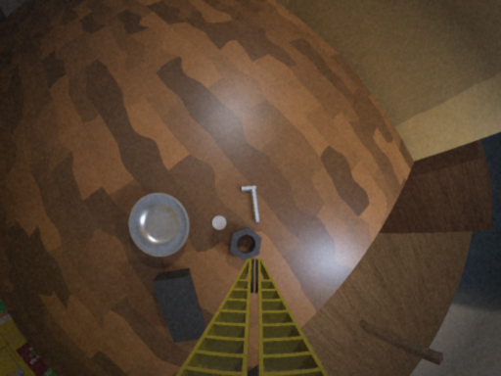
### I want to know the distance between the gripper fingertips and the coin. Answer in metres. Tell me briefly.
Close to 0.117 meters.

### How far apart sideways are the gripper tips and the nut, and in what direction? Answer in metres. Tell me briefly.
0.003 meters to the left, more or less.

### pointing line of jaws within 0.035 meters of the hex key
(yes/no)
Yes

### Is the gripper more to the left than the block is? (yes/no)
No

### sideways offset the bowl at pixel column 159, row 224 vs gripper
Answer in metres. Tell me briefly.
That's 0.124 meters to the left.

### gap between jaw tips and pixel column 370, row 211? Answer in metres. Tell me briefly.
I'd put it at 0.292 meters.

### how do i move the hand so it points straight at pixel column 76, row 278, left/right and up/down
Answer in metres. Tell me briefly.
Approximately 0.261 meters to the left and 0.080 meters down.

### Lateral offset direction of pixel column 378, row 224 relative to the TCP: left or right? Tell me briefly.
Right!

